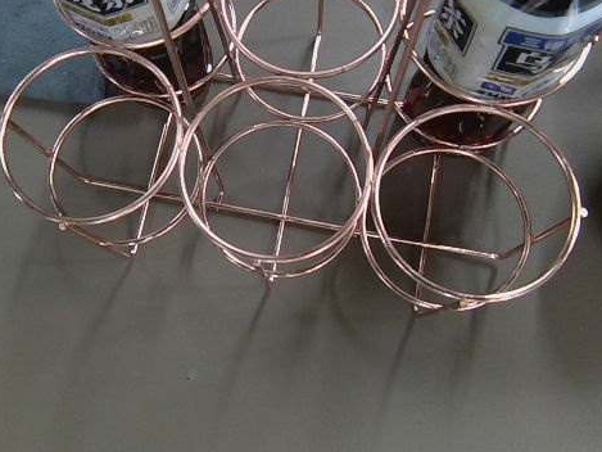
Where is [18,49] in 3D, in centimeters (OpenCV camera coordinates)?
(-19.2, -12.0, 38.6)

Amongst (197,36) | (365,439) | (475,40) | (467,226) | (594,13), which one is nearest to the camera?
(594,13)

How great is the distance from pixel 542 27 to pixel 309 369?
0.745ft

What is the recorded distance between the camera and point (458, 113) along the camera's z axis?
30.5 cm

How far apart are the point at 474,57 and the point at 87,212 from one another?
0.253 metres

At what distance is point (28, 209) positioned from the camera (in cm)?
37.5

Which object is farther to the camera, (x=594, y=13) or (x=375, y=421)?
(x=375, y=421)

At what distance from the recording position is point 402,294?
0.306 m

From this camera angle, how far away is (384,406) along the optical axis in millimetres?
353

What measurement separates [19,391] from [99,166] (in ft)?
0.480

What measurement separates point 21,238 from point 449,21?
0.945 ft

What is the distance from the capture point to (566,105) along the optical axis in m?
0.390

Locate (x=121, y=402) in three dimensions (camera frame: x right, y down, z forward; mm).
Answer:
(-107, 105, 352)

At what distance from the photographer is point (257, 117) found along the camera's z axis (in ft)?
1.277

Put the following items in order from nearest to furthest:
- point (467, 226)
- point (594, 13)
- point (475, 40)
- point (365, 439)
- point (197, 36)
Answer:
point (594, 13), point (475, 40), point (197, 36), point (365, 439), point (467, 226)

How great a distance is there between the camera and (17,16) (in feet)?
1.288

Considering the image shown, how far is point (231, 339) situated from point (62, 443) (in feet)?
0.380

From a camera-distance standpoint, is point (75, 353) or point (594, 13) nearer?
point (594, 13)

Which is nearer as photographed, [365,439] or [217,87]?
[365,439]

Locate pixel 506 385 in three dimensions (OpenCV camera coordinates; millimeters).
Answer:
(118, 92, 356)

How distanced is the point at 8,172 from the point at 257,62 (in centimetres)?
12.5

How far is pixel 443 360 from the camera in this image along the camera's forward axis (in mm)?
359

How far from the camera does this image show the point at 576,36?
215 mm
